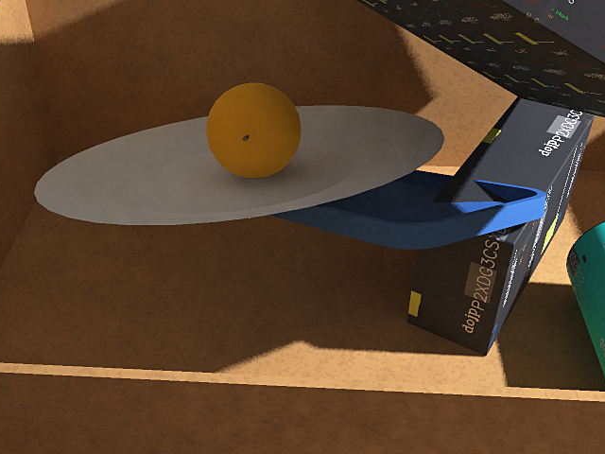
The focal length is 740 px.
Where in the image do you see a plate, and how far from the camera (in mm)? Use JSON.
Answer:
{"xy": [199, 186], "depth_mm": 474}

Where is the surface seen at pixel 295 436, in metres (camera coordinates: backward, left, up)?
(-0.284, 0.003, -0.080)

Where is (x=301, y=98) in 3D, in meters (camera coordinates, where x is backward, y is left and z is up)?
(-0.638, 0.001, 0.110)

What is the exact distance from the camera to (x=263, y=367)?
488 mm

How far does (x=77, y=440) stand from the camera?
292mm

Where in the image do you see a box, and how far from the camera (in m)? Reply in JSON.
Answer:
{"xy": [506, 260], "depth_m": 0.447}

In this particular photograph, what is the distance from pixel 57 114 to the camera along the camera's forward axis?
0.655 m

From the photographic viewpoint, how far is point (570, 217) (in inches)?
24.41

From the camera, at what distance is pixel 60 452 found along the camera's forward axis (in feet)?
0.976

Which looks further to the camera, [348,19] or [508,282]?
[348,19]

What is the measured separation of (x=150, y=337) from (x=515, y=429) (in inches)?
11.61

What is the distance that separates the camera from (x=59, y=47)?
0.615m

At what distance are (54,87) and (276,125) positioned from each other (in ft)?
0.939

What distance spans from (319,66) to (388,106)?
2.76 inches

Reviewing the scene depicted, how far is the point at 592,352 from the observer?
1.655 feet

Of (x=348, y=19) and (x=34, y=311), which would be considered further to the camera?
(x=348, y=19)

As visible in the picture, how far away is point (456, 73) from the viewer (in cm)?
61.9

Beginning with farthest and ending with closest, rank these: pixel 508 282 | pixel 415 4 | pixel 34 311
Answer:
pixel 34 311, pixel 508 282, pixel 415 4

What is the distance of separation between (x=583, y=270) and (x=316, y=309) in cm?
18.1
